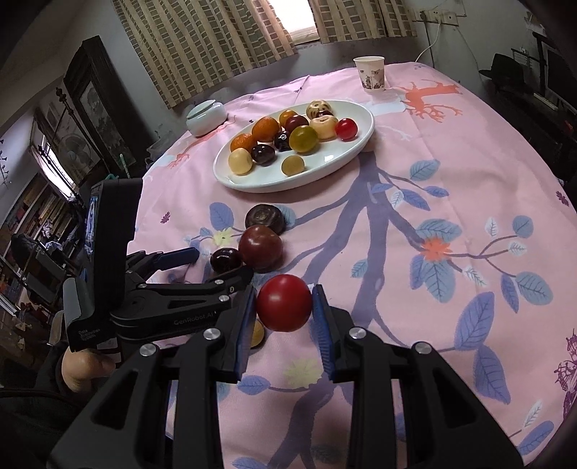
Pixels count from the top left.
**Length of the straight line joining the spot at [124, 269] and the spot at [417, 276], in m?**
0.204 m

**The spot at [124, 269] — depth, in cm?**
11.1 cm

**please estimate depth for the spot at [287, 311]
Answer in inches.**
4.3 in

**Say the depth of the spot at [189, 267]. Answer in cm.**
24.6 cm

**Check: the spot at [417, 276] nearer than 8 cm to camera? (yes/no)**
no

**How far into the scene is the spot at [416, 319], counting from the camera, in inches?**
5.0 in

